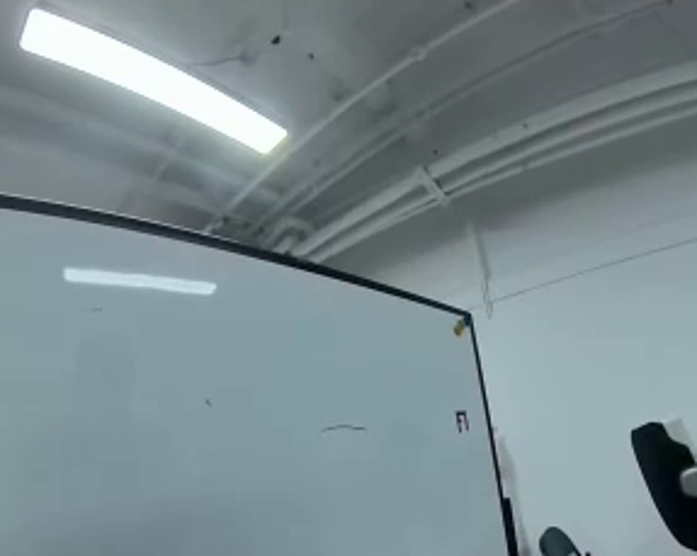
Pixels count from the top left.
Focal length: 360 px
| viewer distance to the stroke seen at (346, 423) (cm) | 65 |
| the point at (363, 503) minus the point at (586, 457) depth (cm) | -97 |
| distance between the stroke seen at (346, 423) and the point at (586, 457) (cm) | 172 |
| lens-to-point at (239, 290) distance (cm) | 63 |
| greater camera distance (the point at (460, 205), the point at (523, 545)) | point at (460, 205) |
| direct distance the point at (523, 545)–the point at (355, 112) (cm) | 312 |
